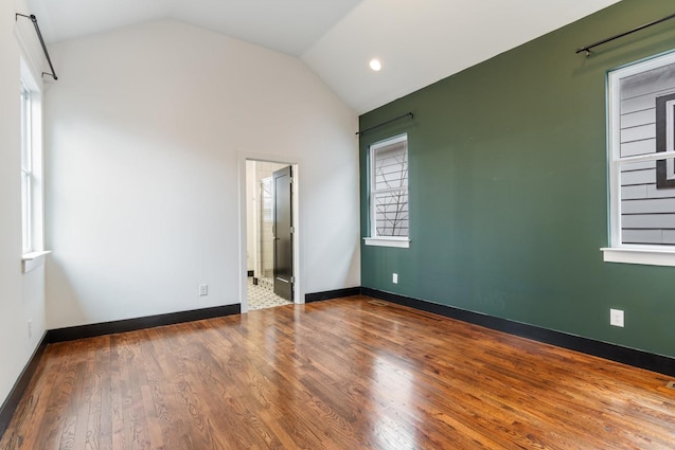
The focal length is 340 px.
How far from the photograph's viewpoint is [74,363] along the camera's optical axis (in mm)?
2727

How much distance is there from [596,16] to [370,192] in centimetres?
312

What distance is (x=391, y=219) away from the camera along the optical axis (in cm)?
493

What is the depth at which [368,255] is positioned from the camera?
17.0ft

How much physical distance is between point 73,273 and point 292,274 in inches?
97.5

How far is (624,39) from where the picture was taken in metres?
2.59

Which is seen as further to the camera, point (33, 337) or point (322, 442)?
point (33, 337)

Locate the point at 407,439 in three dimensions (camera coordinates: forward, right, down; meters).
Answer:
(1.73, 0.35, 1.08)

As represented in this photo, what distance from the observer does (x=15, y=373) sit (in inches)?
84.2

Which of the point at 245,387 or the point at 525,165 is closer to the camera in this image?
the point at 245,387

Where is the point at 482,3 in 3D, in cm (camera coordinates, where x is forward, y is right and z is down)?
(306, 129, -197)

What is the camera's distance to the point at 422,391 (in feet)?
7.31

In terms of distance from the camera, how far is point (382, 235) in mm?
5110

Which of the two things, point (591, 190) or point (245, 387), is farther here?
point (591, 190)

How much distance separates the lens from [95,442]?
1742 mm

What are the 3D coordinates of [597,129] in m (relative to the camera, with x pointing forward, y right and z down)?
(2.76, 2.08, -0.76)

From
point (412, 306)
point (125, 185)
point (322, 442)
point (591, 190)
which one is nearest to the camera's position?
point (322, 442)

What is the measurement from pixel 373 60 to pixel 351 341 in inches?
130

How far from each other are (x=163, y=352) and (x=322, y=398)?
1.63 m

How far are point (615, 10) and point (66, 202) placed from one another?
195 inches

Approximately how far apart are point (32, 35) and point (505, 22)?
394cm

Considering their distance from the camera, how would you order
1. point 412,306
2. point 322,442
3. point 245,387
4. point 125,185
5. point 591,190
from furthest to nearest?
point 412,306 > point 125,185 > point 591,190 > point 245,387 > point 322,442

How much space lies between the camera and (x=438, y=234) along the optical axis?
13.5 feet
